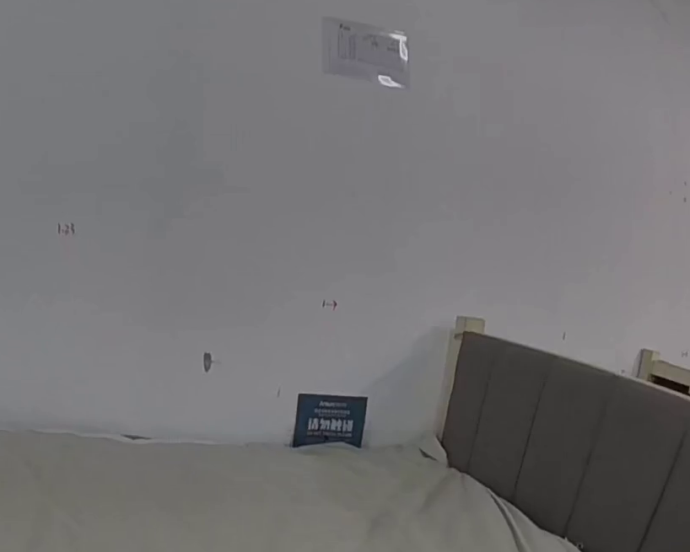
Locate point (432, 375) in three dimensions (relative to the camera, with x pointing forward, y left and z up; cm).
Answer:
(121.6, -22.9, -24.2)

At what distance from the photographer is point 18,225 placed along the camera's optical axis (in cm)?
88.7

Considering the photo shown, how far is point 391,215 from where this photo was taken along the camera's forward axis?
117.4cm

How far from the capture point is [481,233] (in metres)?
1.26

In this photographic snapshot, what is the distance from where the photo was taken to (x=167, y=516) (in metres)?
0.61

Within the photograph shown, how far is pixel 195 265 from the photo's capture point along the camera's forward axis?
1020 millimetres

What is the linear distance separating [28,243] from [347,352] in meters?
0.78

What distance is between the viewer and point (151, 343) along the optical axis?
0.98 metres

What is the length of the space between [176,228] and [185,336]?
242 millimetres

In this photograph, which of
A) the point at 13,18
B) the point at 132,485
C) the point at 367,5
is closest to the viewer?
the point at 132,485

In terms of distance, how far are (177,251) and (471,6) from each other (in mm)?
1085

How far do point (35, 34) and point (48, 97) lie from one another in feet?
0.59

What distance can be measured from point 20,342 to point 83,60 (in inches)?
26.78

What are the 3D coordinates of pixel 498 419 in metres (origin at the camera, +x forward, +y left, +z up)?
(0.920, -0.319, -0.264)

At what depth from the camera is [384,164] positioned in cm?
116.9

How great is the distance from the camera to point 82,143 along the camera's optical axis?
937 millimetres

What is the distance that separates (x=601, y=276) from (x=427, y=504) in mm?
996

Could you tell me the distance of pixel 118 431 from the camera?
0.95 m

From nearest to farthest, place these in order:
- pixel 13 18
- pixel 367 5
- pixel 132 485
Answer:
pixel 132 485
pixel 13 18
pixel 367 5

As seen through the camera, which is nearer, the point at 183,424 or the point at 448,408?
the point at 183,424

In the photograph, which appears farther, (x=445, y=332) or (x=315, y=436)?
(x=445, y=332)

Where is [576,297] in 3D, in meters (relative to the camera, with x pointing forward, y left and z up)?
(1.379, -0.702, -0.032)
